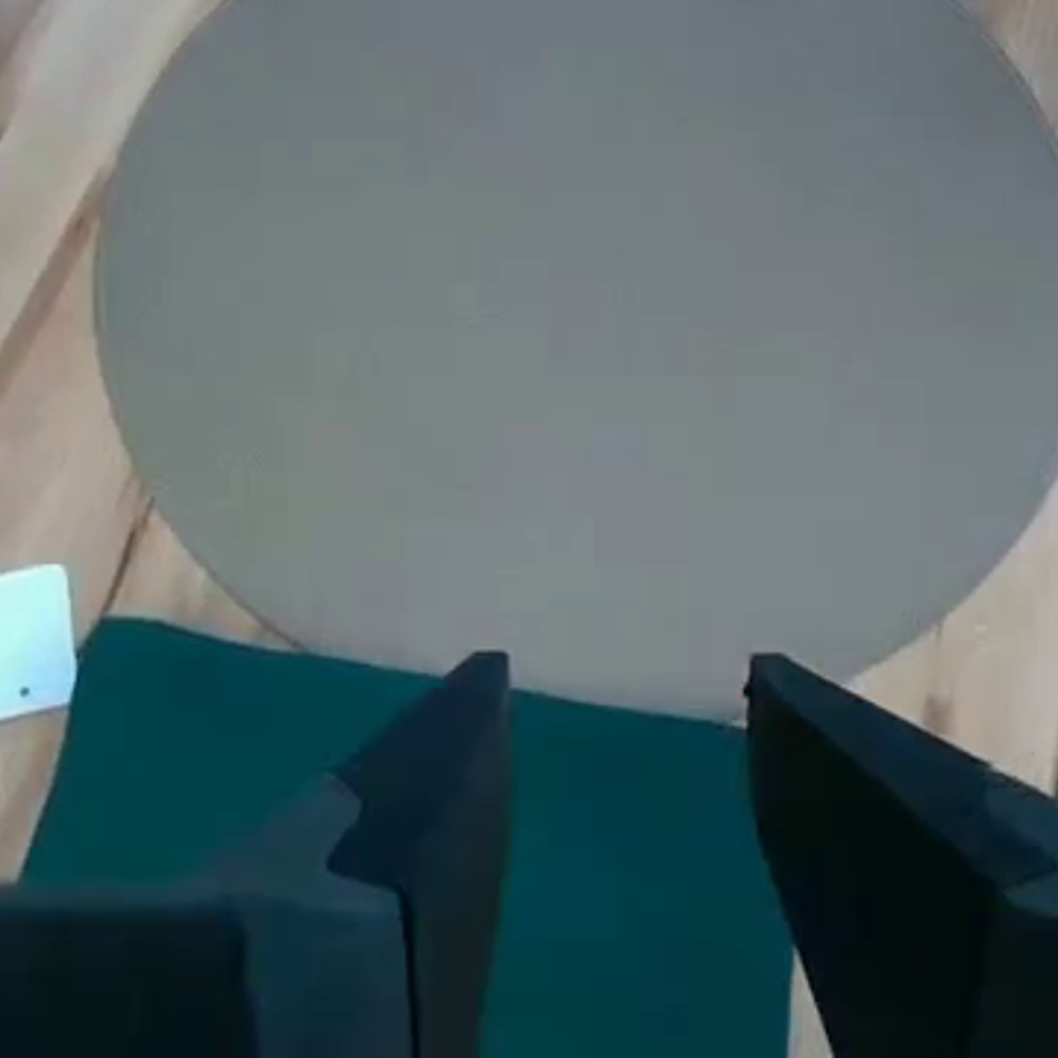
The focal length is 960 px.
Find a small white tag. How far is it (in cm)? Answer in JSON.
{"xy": [22, 645], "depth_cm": 31.9}
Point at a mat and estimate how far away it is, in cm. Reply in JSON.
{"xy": [592, 295], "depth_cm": 35.7}
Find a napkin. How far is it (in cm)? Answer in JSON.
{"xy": [606, 856], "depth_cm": 29.1}
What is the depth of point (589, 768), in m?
0.296
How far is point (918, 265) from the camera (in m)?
0.362
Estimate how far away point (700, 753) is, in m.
0.296
